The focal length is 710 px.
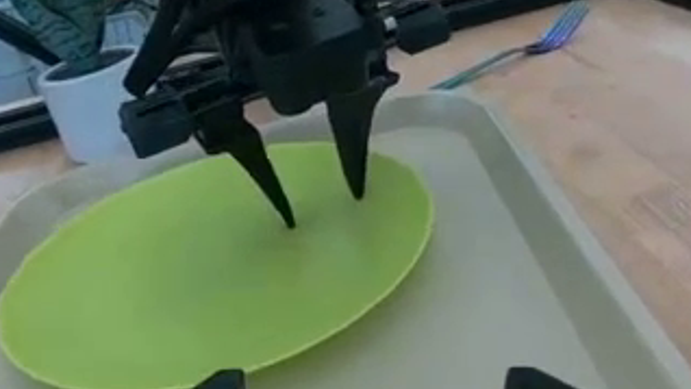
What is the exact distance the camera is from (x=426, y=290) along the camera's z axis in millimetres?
354

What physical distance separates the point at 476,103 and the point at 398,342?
0.234 metres

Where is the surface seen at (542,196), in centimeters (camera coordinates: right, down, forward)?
(10.3, 0.2, 37.9)

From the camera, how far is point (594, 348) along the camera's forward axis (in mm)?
293

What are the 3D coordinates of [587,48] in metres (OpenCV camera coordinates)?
(0.198, -0.118, 0.605)

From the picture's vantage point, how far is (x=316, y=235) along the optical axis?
41.2cm

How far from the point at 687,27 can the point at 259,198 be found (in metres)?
0.383

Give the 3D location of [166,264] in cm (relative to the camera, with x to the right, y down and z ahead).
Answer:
(-10.8, 4.2, 41.7)

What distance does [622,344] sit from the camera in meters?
0.287

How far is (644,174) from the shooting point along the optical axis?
0.410 metres

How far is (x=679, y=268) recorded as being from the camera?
33.0 cm

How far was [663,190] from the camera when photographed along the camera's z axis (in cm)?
39.2

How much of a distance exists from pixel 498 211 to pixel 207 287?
0.170 metres

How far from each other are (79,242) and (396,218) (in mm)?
204

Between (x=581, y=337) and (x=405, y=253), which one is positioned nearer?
(x=581, y=337)

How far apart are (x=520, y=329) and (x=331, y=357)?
86 millimetres

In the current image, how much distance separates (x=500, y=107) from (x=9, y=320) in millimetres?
366

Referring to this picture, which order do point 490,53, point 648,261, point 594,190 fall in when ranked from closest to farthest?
1. point 648,261
2. point 594,190
3. point 490,53

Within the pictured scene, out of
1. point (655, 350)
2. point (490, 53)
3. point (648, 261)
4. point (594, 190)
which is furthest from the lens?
point (490, 53)

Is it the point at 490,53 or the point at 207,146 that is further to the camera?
the point at 490,53

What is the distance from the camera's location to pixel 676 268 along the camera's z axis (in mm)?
330

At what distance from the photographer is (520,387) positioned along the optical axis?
0.324 ft

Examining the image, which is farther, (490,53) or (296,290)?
(490,53)
